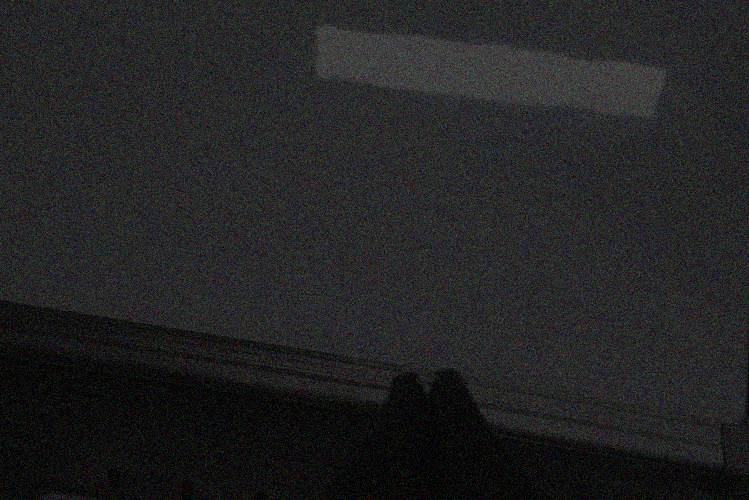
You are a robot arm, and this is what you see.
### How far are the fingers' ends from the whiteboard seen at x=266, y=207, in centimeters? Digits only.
19

